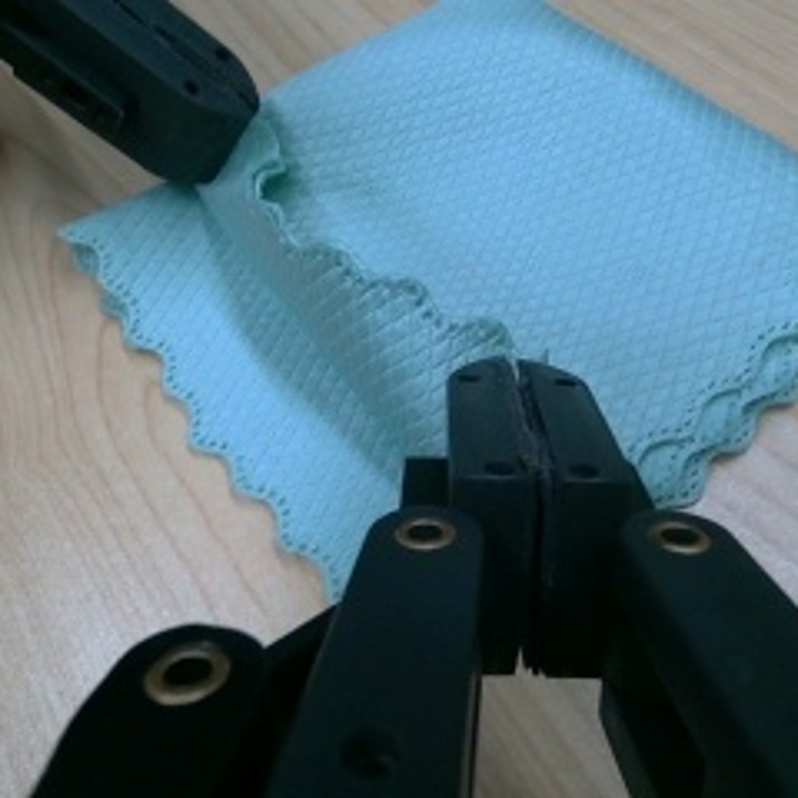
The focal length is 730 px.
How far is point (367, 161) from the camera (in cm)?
15.0
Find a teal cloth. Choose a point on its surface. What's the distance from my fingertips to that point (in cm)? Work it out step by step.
Where the fingertips would meet: pixel (508, 440), depth ≈ 11.2 cm
Teal cloth: pixel (483, 197), depth ≈ 14.5 cm
Forward = object depth - fingertip depth = 14.5 - 11.2 = 3.3 cm
Right of the fingertips ≈ -0.2 cm
Down from the fingertips ≈ -4.7 cm
Total distance = √(forward² + right² + down²) = √(3.3² + (-0.2)² + (-4.7)²) = 5.7 cm
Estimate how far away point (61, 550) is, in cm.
12.4
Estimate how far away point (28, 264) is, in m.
0.160
